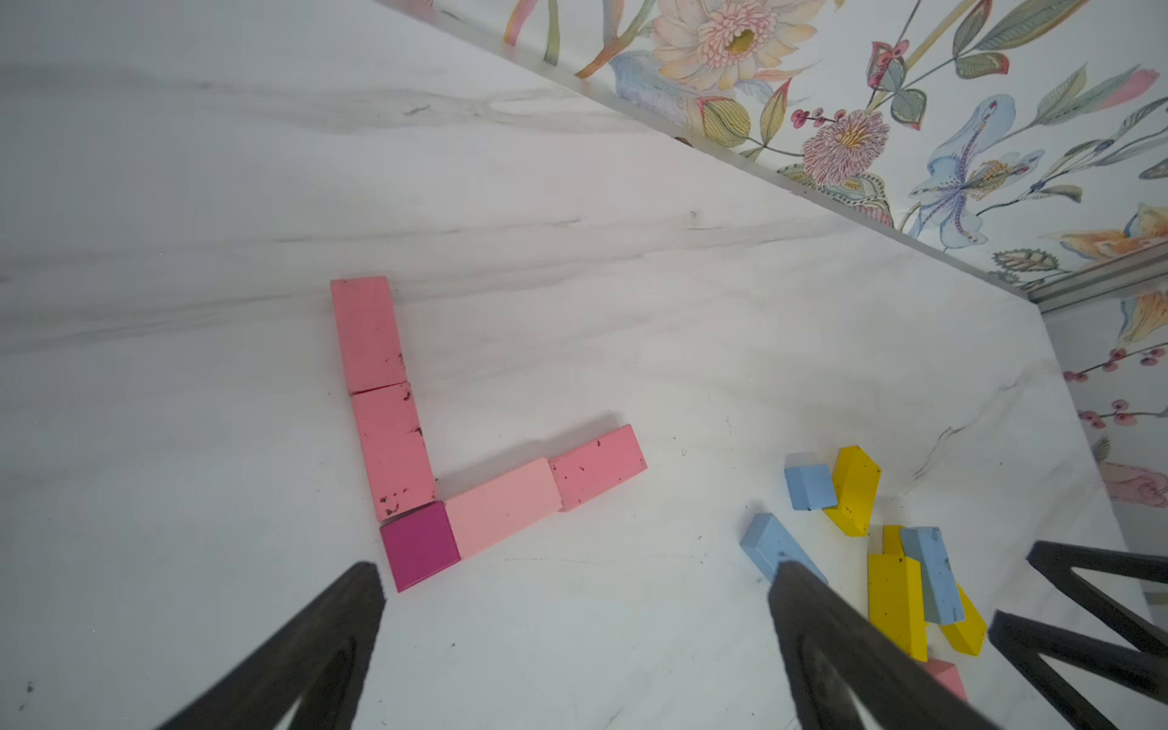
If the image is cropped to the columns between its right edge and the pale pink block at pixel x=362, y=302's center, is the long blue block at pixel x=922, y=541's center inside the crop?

yes

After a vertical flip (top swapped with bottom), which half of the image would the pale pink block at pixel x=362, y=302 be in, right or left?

left

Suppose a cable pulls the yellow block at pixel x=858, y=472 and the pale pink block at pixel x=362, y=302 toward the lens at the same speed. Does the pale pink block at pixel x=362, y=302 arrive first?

yes

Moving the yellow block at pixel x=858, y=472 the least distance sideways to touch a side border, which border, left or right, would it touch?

right

